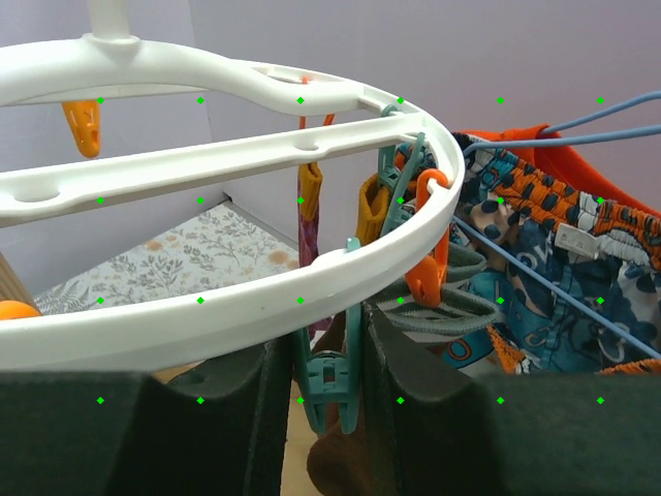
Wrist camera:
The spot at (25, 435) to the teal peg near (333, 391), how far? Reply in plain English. Straight line: 9 cm.
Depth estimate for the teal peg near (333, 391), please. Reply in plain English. About 12 cm from the camera.
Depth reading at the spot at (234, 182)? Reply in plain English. Approximately 94 cm.
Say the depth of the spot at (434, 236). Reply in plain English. 13 cm or so.
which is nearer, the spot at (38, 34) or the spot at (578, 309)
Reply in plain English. Going with the spot at (578, 309).
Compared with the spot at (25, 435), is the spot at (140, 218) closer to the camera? No.
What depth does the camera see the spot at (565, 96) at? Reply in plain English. Close to 43 cm.
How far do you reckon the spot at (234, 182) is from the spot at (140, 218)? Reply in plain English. 22 cm or so.
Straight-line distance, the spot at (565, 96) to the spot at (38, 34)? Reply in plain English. roughly 72 cm
